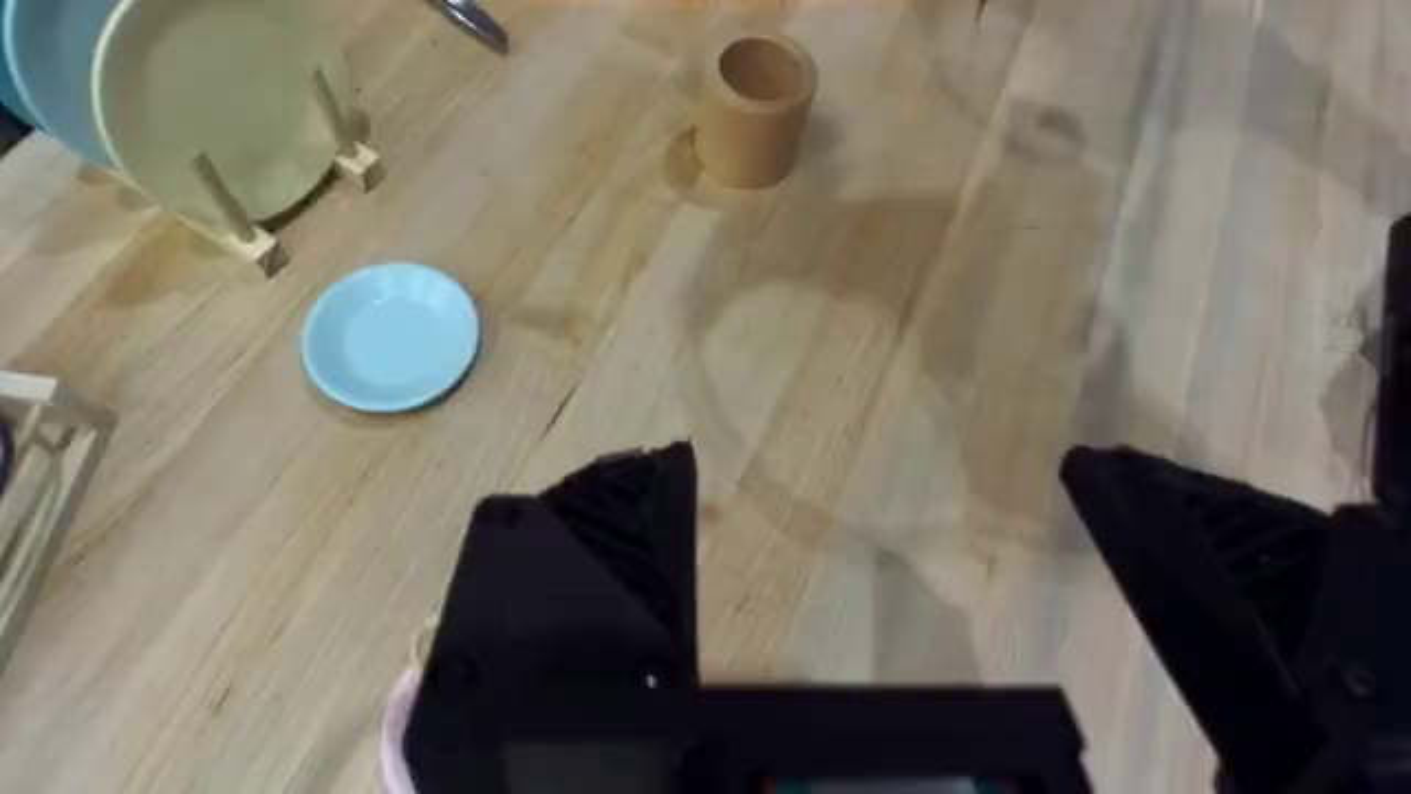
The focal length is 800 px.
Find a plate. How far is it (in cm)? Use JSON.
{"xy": [389, 342], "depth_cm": 37.4}
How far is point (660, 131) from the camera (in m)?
0.452
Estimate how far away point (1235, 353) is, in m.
0.427
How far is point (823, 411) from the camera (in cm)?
38.7
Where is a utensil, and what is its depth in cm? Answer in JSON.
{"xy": [481, 31], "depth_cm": 46.4}
